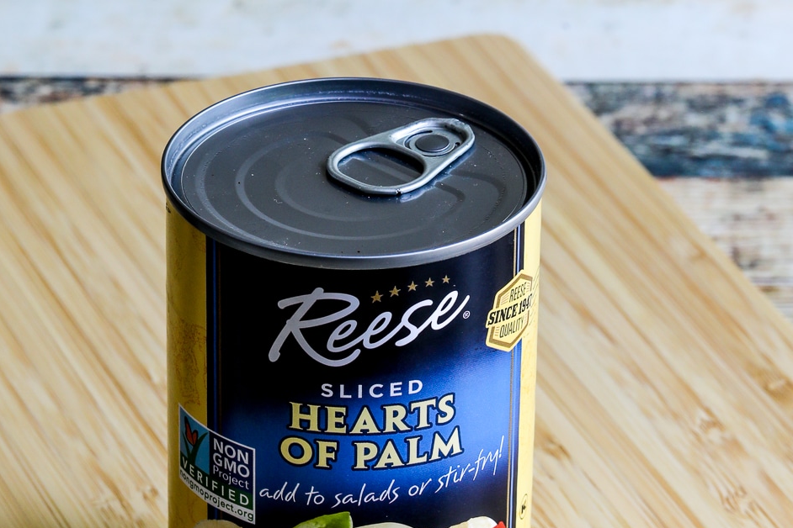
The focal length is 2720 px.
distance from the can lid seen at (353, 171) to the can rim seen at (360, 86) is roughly 3 cm
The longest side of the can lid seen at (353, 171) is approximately 8 cm.
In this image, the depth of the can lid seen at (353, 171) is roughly 54 cm.
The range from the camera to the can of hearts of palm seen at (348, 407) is 53 cm.
